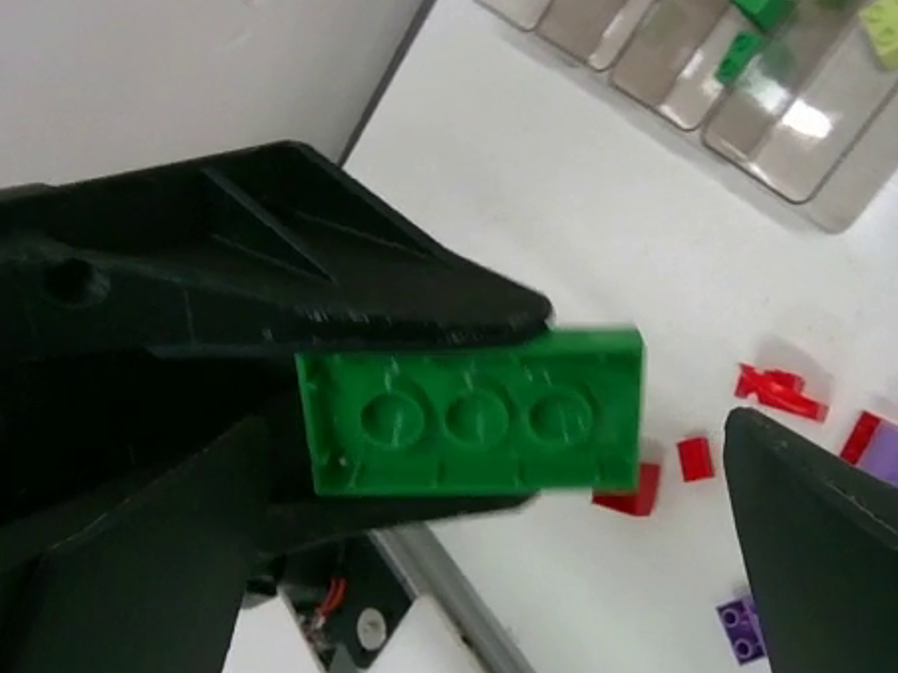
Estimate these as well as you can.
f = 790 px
To make the green lego at 541,415 bump the red lego at 779,390 by a sideways shove, should the shove go rightward or leftward, as the camera sees it?
Rightward.
If you widened the canvas to add room next to the red lego at 779,390 on the side away from the green lego at 541,415, which edge would you extend, right or left?
Right.
